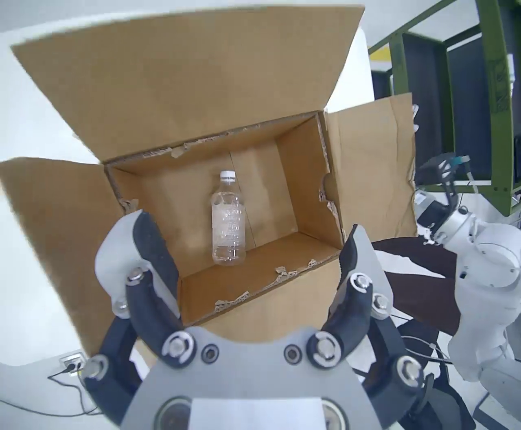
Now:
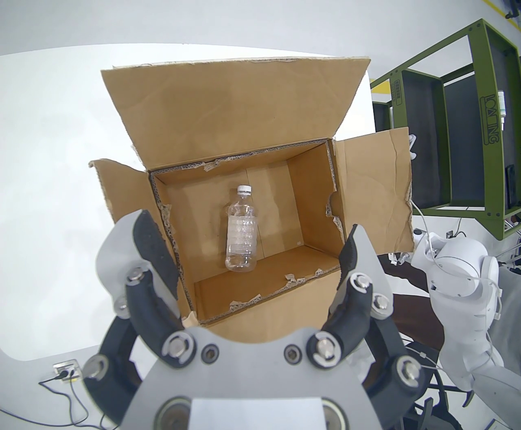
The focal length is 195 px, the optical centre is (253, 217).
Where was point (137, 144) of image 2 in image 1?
[79, 132]
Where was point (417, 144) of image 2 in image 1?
[419, 115]
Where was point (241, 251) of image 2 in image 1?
[229, 243]
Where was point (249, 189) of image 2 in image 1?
[233, 174]
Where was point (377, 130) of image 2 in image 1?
[376, 99]
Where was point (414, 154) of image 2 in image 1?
[417, 126]
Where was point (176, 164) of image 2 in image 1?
[137, 152]
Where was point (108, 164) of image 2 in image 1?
[27, 162]
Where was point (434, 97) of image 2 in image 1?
[437, 63]
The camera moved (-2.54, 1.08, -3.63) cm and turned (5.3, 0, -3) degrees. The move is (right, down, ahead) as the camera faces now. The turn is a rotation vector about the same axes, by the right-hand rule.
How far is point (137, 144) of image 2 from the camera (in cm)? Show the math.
In image 1: (79, 132)
Lens distortion: too large to triangulate
Estimated depth ≈ 21.2 cm
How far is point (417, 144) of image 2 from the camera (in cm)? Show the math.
In image 1: (419, 115)
Lens distortion: too large to triangulate
Estimated depth ≈ 93.3 cm
